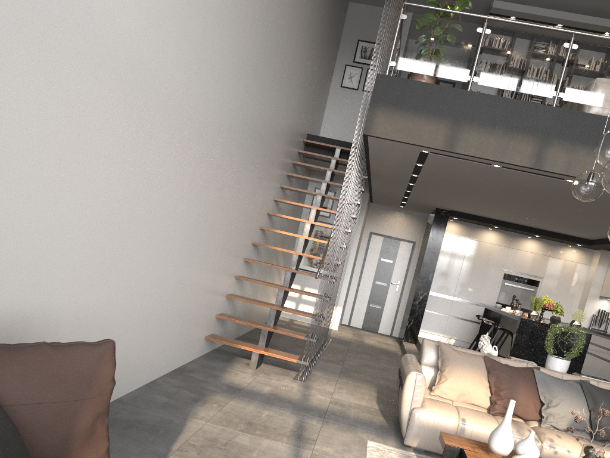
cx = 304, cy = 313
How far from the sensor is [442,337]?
10.0 metres

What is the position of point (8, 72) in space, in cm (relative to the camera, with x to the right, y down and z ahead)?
(-121, -98, 213)

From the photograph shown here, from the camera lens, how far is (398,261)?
11.0 meters

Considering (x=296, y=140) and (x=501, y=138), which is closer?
(x=501, y=138)

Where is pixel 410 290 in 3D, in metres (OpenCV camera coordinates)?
(2.23, -0.50, 11.05)

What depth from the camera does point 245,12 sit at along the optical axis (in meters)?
4.56

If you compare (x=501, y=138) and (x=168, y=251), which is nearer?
(x=168, y=251)

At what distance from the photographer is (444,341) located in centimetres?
1003

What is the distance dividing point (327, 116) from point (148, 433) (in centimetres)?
794

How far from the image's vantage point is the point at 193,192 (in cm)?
439

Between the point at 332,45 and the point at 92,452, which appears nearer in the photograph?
the point at 92,452

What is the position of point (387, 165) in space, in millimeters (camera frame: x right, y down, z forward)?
(1047, -1883, 6619)

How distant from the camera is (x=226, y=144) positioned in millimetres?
4887

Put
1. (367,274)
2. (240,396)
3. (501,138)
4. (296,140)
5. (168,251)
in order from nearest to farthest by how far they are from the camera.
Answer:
1. (168,251)
2. (240,396)
3. (501,138)
4. (296,140)
5. (367,274)

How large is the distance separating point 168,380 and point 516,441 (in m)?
2.93

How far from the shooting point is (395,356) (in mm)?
8594

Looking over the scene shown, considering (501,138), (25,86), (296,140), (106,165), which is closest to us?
(25,86)

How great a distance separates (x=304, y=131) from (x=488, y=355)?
202 inches

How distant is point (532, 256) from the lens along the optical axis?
9.65 metres

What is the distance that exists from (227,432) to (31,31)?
2.61 m

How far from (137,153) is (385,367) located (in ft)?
16.5

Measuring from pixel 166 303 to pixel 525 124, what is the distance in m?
3.79

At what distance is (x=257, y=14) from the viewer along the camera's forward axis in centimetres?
488
